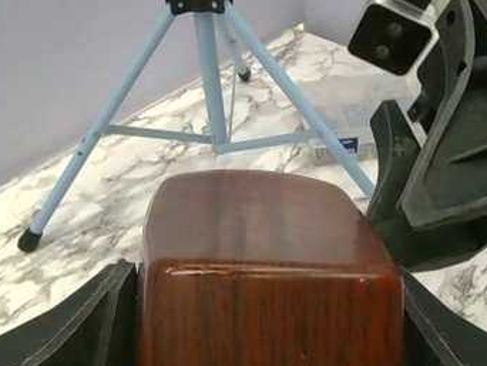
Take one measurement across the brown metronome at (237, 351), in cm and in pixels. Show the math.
True size ≈ 4.9 cm
Edges: (137, 348), (400, 358)
Size in the image = √((400 - 137)² + (358 - 348)²) = 263 px
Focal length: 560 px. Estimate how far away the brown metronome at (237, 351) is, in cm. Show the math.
Distance = focal length × true size / size in the image = 560 × 4.9 / 263 = 10.4 cm
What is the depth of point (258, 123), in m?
0.770
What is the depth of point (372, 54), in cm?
33.9
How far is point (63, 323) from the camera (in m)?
0.100
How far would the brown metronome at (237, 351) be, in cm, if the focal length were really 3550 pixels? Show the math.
Distance = focal length × true size / size in the image = 3550 × 4.9 / 263 = 66.1 cm
